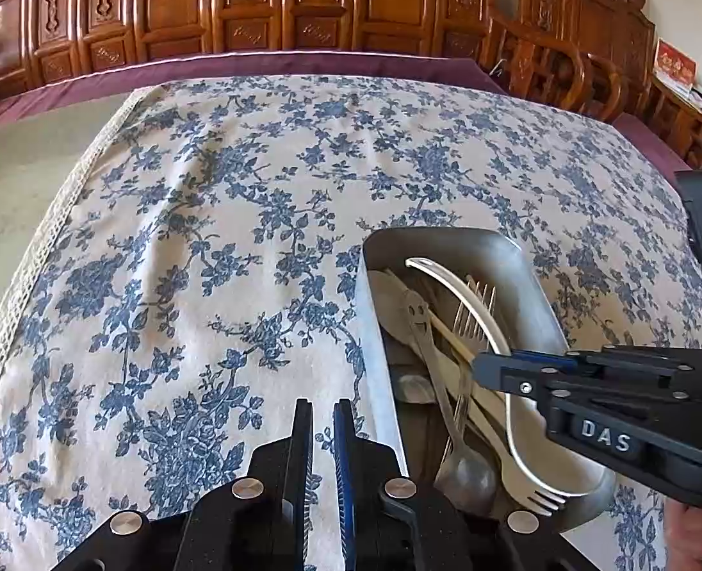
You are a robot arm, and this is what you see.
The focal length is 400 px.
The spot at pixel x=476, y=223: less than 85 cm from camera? yes
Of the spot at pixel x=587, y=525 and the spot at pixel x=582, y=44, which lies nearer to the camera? spot at pixel x=587, y=525
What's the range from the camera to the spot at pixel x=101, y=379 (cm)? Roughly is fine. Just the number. 23
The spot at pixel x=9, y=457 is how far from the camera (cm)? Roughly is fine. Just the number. 17
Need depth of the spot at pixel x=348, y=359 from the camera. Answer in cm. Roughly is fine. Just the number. 26
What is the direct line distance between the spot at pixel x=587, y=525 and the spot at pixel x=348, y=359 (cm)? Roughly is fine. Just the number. 21
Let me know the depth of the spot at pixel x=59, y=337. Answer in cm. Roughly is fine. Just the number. 24
